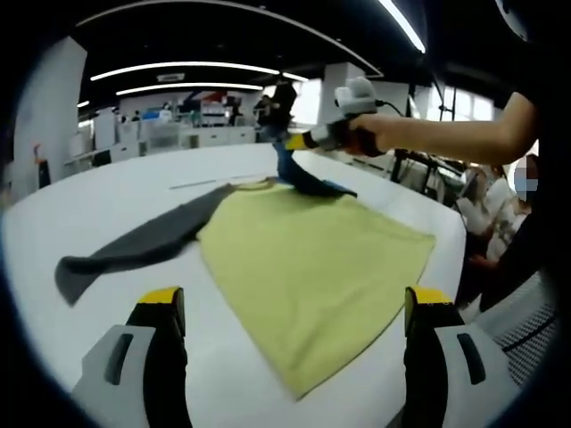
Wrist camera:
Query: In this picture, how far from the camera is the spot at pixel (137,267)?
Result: Approximately 185 mm
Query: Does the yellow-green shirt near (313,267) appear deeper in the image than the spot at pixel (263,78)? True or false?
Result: False
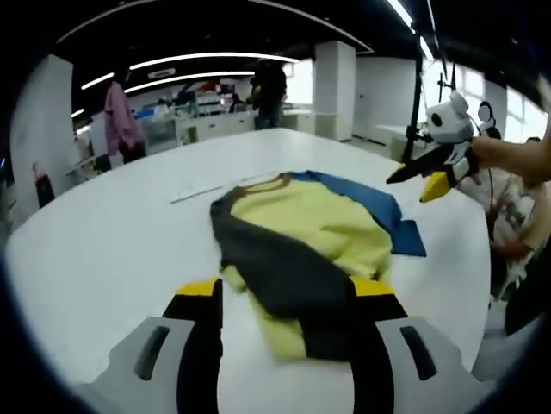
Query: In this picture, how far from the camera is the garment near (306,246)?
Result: Approximately 213 mm
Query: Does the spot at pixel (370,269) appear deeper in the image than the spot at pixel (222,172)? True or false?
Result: False
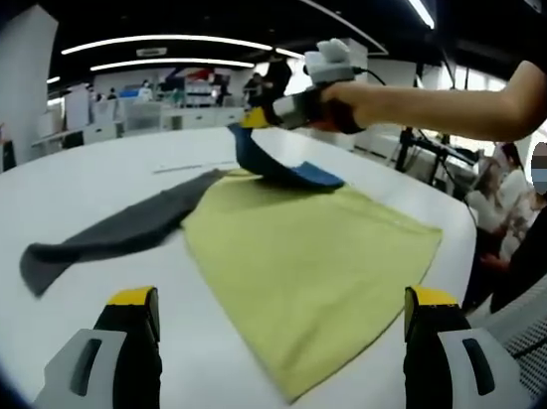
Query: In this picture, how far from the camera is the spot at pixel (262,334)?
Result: Approximately 151 mm
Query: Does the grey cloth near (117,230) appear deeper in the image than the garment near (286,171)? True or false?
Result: False
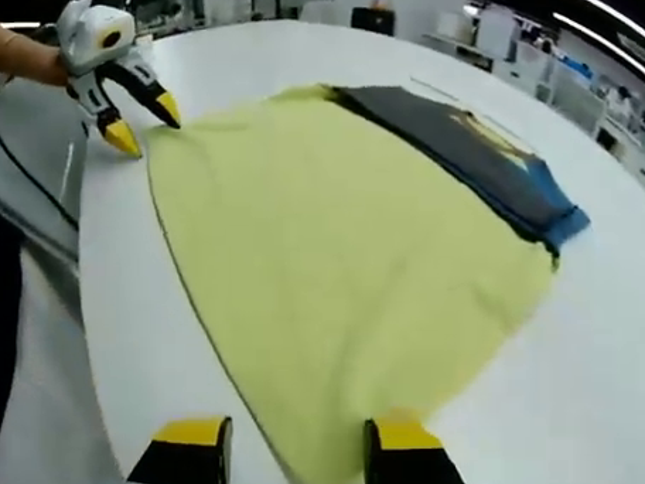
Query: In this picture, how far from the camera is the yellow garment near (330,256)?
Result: Approximately 176 mm
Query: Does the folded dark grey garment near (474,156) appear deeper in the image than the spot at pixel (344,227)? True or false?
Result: True
